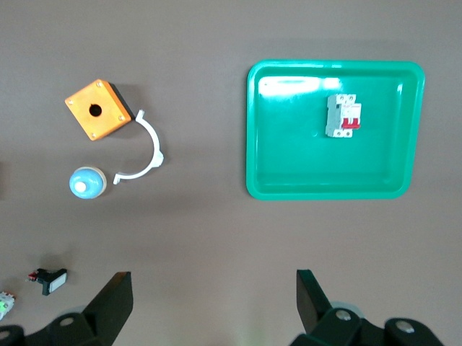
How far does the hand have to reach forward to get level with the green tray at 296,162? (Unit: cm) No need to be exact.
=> 41 centimeters
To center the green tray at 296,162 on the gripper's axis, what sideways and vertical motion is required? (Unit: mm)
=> right 143 millimeters, up 36 millimeters
